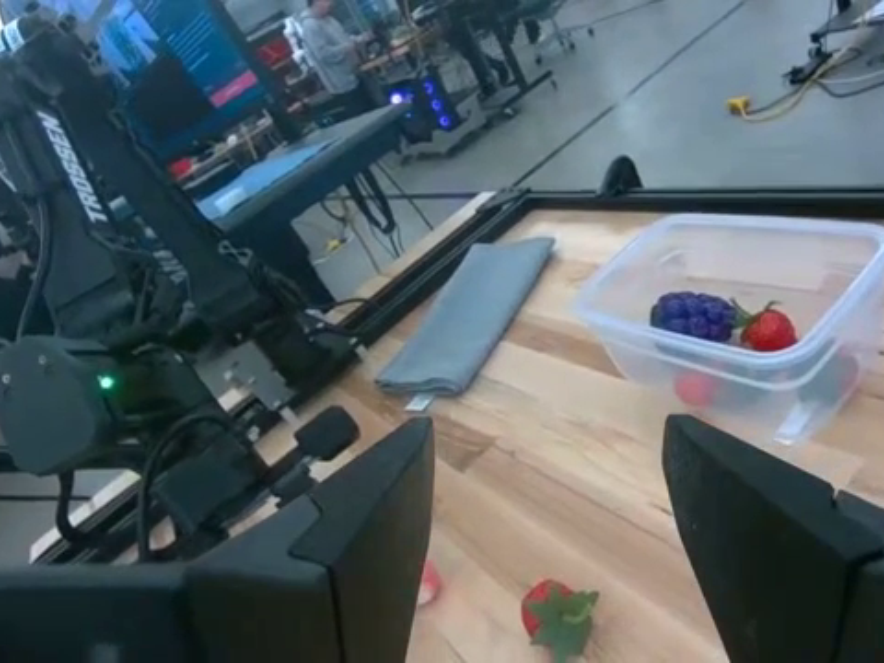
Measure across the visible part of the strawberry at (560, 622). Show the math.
True size ≈ 3.5 cm
Edges: (522, 612), (588, 630)
Size in the image = sqrt((588 - 522)^2 + (630 - 612)^2) = 68 px
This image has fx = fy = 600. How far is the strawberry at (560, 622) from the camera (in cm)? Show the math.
Depth = focal length * true size / size in the image = 600 * 3.5 / 68 = 30.9 cm
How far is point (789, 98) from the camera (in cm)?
283.7
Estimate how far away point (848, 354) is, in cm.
32.6
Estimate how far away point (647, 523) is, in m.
0.357
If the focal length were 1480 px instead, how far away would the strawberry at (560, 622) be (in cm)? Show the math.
Depth = focal length * true size / size in the image = 1480 * 3.5 / 68 = 76.2 cm
